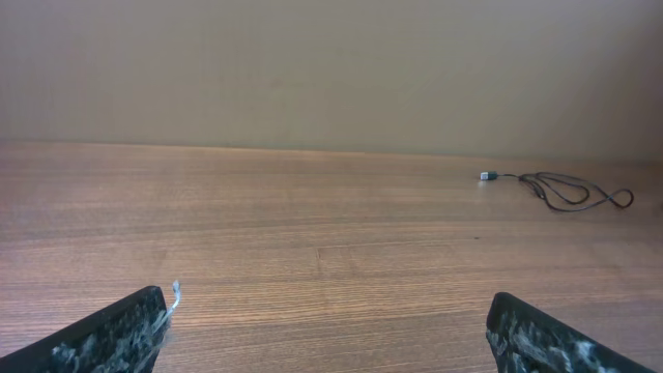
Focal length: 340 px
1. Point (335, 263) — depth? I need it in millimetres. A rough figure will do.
372 millimetres
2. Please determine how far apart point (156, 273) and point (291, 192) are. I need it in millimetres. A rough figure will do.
216 millimetres
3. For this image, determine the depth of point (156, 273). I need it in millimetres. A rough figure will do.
330 millimetres
